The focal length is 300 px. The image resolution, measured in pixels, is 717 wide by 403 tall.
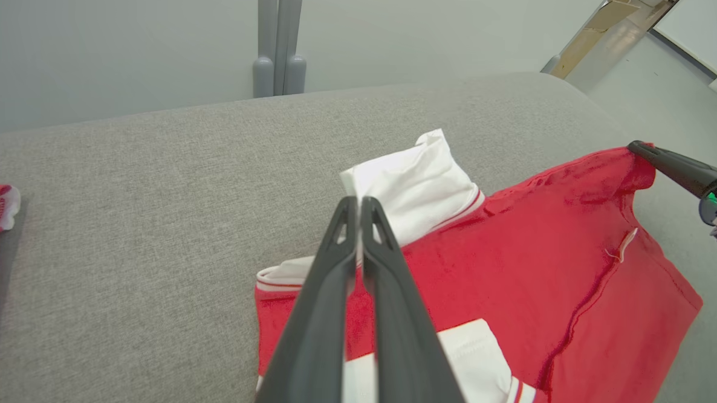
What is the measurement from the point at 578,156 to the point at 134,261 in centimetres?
50.1

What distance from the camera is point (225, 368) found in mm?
164

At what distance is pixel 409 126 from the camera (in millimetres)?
331

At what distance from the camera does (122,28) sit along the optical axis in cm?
39.4

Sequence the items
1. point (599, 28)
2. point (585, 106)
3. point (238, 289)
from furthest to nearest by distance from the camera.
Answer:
point (599, 28) > point (585, 106) > point (238, 289)

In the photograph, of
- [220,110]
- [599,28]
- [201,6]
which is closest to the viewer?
[220,110]

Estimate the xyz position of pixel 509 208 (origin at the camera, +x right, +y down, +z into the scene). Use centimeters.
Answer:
(14.7, 0.6, 28.9)

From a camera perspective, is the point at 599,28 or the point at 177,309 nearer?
the point at 177,309

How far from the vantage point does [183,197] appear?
0.21m

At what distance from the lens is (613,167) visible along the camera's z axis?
316 millimetres

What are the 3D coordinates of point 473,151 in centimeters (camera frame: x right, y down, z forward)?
(13.0, -5.7, 33.2)

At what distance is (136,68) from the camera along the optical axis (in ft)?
1.47

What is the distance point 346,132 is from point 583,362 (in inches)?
10.73

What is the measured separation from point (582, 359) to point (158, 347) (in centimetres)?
28.6

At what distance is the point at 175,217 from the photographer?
0.666 ft

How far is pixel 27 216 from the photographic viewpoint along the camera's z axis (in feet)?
0.58

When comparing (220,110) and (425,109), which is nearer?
(220,110)

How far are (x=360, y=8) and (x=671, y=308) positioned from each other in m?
0.62

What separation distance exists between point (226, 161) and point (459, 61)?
76.9 cm

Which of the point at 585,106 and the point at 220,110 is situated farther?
the point at 585,106

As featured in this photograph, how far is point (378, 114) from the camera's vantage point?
0.34 m

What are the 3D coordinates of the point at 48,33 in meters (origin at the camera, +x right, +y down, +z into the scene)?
(-0.424, -0.229, 0.355)

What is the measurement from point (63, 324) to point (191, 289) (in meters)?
0.07
